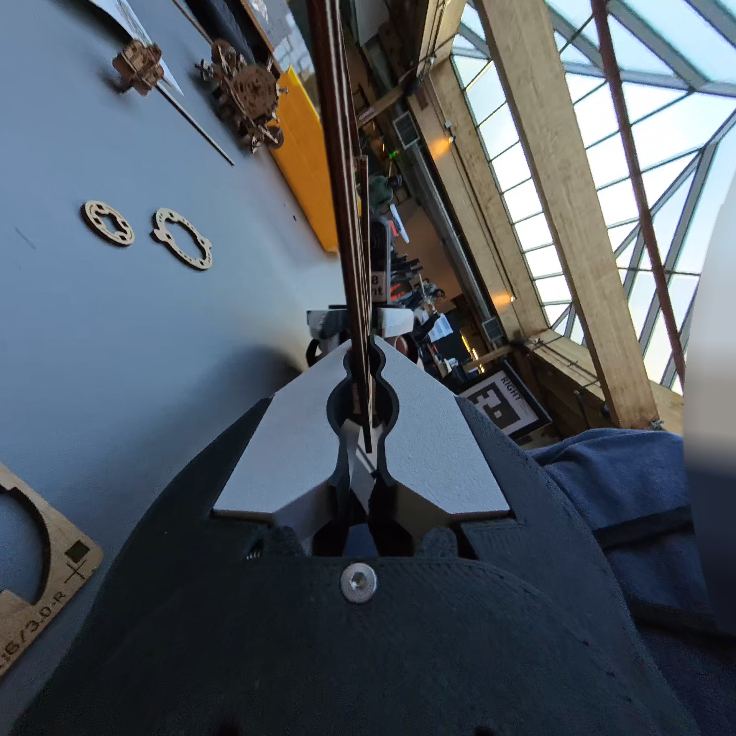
greater camera distance (the spot at pixel (188, 283), the spot at pixel (598, 518)) = The spot at pixel (598, 518)
more remote of the spot at pixel (206, 371) and the spot at pixel (30, 569) = The spot at pixel (206, 371)
straight-line distance the spot at pixel (285, 331) to the spot at pixel (598, 518) = 30 centimeters
the spot at pixel (62, 78) compared to the spot at pixel (309, 118), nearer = The spot at pixel (62, 78)
the spot at pixel (285, 331) depth estimate = 28 centimeters
direct distance the spot at pixel (62, 78)–the spot at pixel (188, 283) = 12 centimeters
